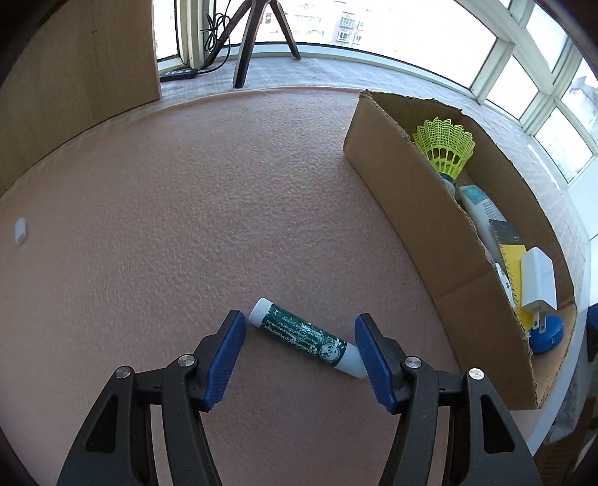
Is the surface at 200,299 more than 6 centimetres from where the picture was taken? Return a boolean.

True

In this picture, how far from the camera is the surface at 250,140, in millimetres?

188 millimetres.

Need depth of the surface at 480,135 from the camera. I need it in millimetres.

178 millimetres.

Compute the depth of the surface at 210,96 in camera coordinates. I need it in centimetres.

21.6 centimetres.

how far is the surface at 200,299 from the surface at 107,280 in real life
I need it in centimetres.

7.5 centimetres.

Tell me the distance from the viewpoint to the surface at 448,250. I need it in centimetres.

11.6 centimetres.

